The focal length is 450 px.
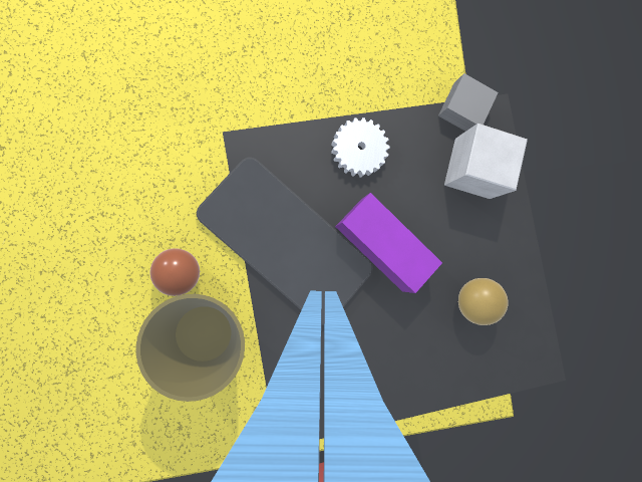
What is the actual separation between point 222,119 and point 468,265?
270mm

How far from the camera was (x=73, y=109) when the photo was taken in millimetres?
394

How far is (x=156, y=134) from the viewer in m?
0.40

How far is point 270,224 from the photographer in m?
0.40

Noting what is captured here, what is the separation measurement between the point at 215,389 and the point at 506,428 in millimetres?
992

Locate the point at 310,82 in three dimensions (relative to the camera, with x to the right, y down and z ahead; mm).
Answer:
(-10, -150, 424)

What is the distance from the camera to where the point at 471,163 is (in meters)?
0.39

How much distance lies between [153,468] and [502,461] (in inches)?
38.15

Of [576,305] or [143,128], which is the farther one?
[576,305]

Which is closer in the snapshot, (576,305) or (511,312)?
(511,312)

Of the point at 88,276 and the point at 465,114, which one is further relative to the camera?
the point at 465,114

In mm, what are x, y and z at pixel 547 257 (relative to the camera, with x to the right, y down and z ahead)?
(572, 42, 1135)

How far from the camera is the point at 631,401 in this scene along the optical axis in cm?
113.8

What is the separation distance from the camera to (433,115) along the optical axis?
43.8cm

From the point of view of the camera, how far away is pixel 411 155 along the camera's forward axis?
43.3 centimetres

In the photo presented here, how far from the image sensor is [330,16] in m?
0.43

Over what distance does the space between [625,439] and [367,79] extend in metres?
1.20
